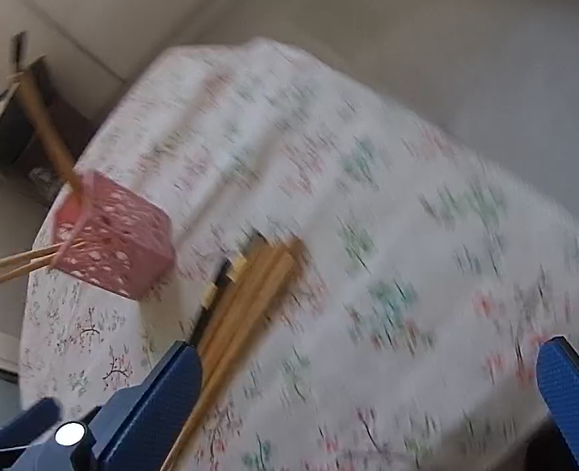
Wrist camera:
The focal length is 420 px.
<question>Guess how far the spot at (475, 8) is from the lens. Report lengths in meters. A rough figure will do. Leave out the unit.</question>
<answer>0.65</answer>
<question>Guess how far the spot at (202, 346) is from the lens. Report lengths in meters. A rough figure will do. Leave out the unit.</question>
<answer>0.31</answer>
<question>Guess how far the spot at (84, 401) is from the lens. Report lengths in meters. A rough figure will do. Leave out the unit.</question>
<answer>0.40</answer>
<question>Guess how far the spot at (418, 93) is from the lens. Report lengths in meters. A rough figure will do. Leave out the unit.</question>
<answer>0.64</answer>
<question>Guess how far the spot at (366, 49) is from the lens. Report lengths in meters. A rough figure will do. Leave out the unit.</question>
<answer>0.76</answer>
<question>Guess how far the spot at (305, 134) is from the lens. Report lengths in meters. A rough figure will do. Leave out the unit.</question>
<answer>0.34</answer>
